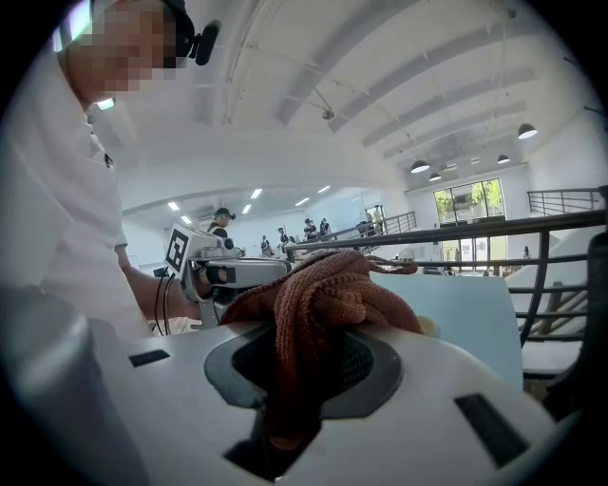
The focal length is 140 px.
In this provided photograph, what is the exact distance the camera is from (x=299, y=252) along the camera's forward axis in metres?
2.648

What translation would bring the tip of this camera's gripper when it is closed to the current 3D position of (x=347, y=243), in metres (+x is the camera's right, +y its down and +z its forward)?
(0.426, -0.061, 1.226)

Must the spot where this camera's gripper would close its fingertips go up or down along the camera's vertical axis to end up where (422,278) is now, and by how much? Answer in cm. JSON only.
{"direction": "down", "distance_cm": 14.5}

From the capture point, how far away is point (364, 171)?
3.985 m

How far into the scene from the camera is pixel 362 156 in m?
3.895

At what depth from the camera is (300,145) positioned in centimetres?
284.6

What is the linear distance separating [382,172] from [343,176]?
210.3 centimetres

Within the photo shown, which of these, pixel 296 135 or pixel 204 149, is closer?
pixel 204 149

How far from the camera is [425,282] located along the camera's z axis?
63.7 cm

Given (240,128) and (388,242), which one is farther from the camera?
(240,128)

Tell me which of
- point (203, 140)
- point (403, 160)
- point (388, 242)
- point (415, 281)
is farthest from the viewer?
point (403, 160)

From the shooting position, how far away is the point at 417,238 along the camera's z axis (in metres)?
0.804

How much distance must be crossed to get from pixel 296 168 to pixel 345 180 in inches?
57.89

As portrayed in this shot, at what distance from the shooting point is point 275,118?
222.2cm

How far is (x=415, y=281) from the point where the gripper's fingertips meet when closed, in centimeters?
87.9

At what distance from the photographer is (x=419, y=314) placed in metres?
0.453

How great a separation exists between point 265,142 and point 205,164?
1.207 m

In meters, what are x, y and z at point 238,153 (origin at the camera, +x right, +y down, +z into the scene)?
(-1.148, -1.637, 2.213)

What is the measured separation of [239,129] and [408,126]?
13.733ft

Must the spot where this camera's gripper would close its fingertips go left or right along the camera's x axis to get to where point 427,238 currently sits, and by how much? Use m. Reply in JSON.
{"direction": "right", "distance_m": 0.795}

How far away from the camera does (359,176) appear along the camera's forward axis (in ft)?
12.796

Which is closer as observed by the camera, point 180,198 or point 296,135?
point 180,198

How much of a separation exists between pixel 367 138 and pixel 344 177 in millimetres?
1614

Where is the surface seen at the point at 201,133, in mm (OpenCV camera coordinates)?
(-1718, -1891, 1787)

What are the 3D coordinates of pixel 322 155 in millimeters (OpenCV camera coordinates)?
(478, -2185, 3185)

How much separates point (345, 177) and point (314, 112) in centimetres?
181.2

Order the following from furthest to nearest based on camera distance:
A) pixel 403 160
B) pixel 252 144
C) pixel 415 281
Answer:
pixel 403 160
pixel 252 144
pixel 415 281
